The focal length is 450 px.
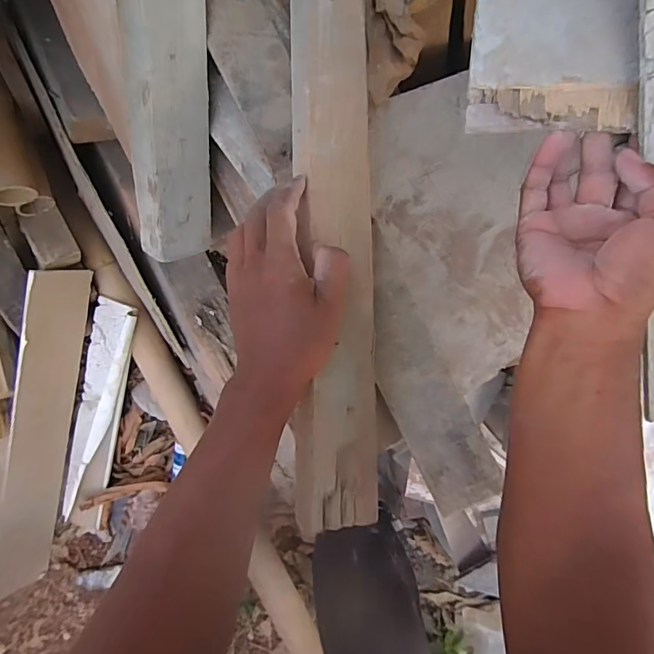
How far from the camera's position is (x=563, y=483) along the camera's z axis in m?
0.274

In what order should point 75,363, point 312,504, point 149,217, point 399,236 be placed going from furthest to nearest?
point 75,363
point 399,236
point 149,217
point 312,504

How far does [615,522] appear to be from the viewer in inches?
10.28

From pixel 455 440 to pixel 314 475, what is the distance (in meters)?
0.132

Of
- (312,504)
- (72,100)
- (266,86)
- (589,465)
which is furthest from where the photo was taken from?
(72,100)

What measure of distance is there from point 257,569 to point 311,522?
0.662 m

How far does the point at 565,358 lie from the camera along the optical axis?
10.33 inches

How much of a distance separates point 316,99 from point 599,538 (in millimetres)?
327

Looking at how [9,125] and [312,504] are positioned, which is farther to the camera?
[9,125]

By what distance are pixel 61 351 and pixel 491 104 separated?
0.831 metres

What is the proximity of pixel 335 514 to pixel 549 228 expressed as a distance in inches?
9.74

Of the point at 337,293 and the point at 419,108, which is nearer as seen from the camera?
the point at 337,293

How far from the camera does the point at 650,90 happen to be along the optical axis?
26.1cm

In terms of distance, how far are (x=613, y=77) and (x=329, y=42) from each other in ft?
0.647

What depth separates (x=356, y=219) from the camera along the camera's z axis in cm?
34.6

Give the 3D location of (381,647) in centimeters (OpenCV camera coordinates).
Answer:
(5.5, 33.4, 53.4)

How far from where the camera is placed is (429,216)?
1.636ft

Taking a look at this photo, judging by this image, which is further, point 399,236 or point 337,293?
point 399,236

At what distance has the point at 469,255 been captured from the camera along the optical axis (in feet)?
1.652

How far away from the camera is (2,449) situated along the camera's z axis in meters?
0.843

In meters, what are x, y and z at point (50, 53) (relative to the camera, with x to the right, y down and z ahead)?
(-0.386, -0.382, 0.570)

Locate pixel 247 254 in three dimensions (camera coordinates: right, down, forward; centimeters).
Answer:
(-5.6, -5.3, 31.2)

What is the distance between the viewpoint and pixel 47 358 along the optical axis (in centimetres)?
81.4
